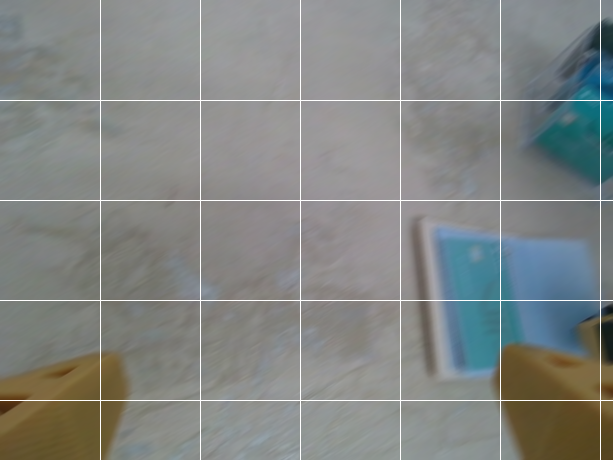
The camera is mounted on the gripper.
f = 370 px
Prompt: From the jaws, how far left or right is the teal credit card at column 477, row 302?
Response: 114 millimetres to the right or so.

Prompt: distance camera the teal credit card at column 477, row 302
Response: It's roughly 247 millimetres from the lens.

